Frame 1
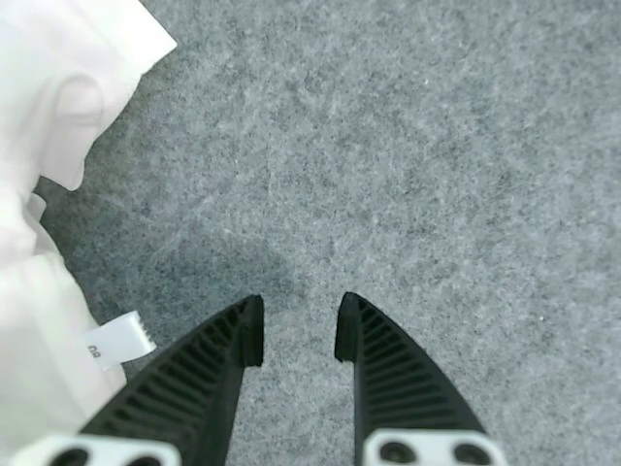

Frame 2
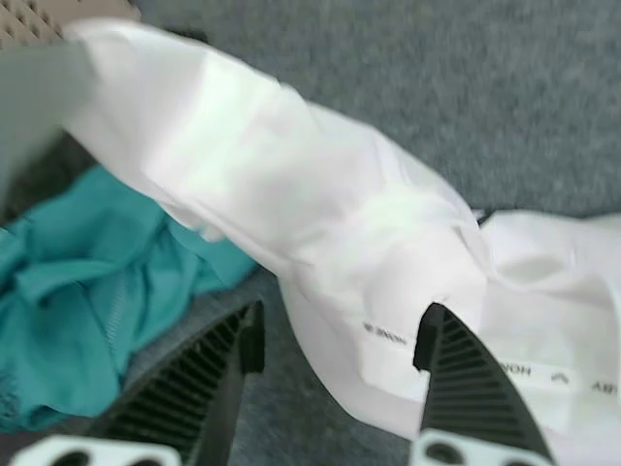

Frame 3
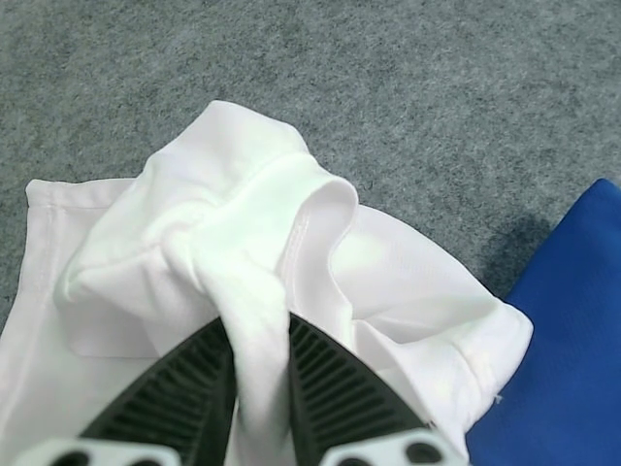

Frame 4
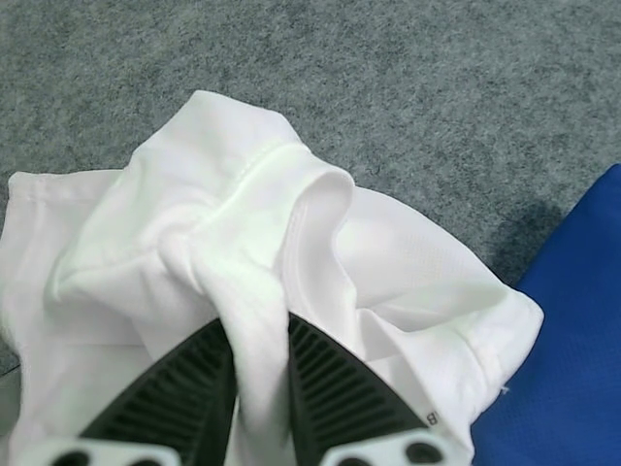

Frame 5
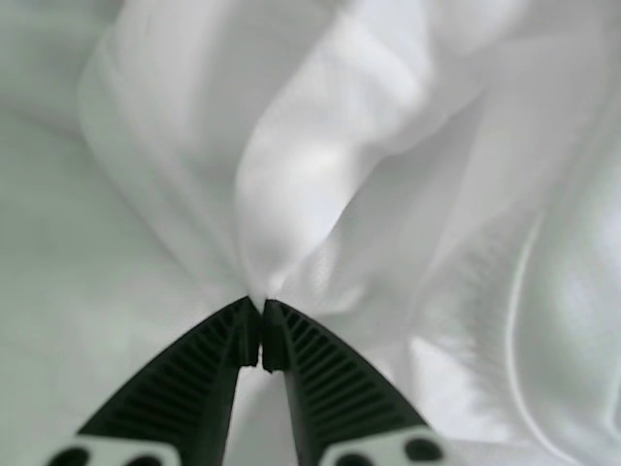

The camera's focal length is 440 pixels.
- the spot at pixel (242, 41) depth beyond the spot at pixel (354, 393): 0.04 m
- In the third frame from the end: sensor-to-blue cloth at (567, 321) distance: 0.17 m
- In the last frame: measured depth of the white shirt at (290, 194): 0.14 m
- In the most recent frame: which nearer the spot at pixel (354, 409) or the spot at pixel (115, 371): The spot at pixel (354, 409)
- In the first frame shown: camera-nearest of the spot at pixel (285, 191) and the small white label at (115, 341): The small white label at (115, 341)
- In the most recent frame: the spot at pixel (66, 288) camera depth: 0.15 m
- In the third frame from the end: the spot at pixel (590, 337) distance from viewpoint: 0.16 m
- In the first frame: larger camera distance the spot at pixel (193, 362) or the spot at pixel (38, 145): The spot at pixel (38, 145)
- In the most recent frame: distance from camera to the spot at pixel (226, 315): 0.12 m
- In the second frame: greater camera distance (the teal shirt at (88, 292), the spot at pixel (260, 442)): The teal shirt at (88, 292)
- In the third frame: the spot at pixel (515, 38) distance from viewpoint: 0.25 m
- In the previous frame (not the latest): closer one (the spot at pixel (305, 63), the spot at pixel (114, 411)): The spot at pixel (114, 411)
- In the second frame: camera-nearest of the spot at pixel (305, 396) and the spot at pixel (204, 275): The spot at pixel (305, 396)
